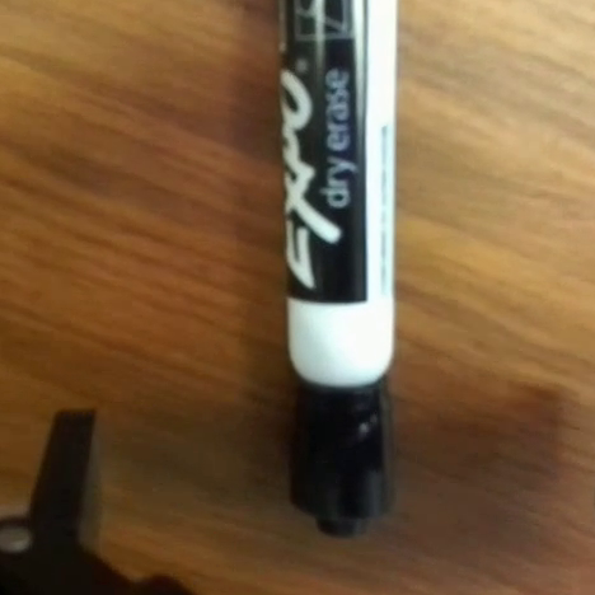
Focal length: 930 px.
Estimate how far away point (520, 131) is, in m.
0.177
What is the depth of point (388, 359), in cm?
17.5
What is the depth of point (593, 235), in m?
0.183
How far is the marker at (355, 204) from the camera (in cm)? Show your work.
Real span ≈ 1.9 cm
Edge pixels: (284, 204), (394, 204)
Span in the image = 394 - 284 = 110 px
Depth = focal length · real span / span in the image = 930 · 1.9 / 110 = 16.1 cm
